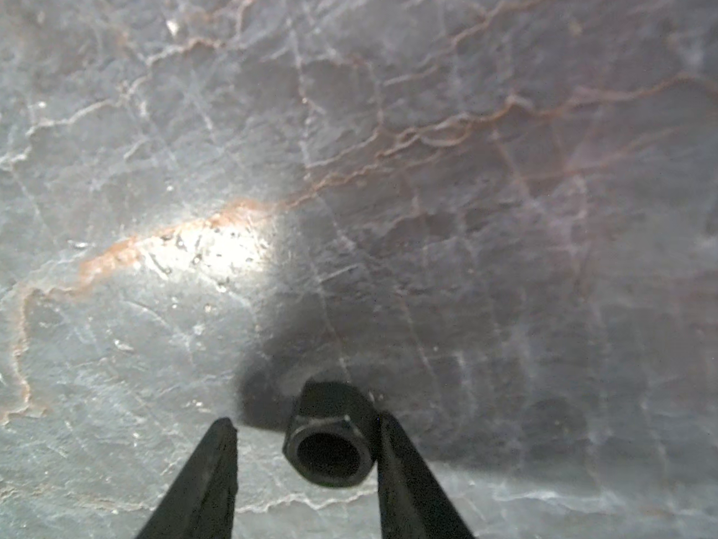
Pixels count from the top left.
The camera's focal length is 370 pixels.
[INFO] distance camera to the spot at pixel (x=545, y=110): 6.7 cm
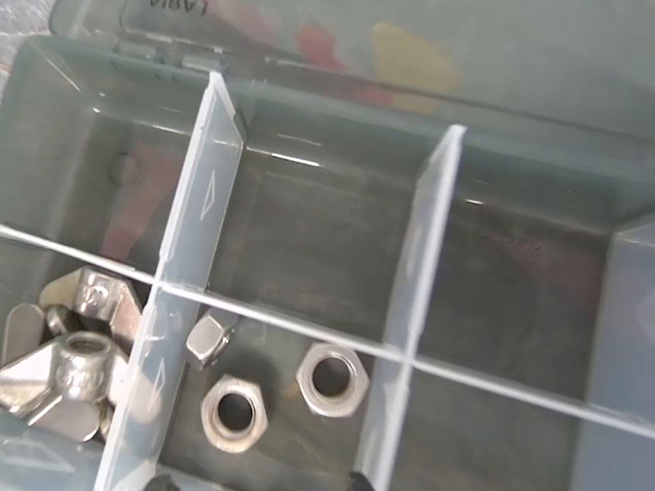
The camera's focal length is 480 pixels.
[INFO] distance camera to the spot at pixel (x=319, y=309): 18.7 cm
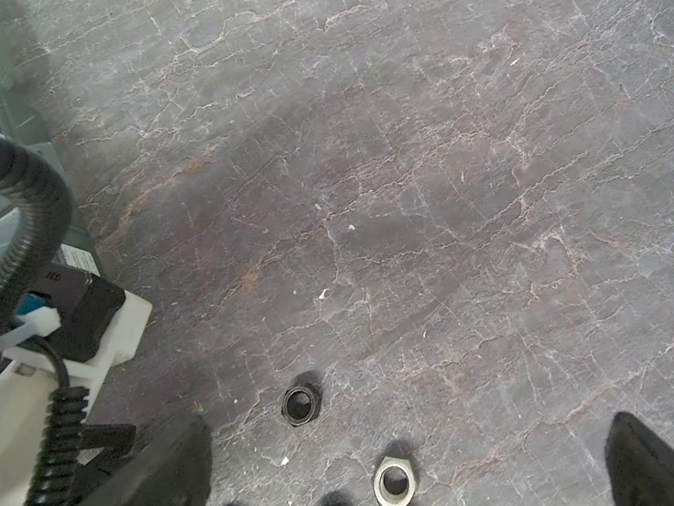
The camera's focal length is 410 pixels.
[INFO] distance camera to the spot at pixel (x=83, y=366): 19.4 cm
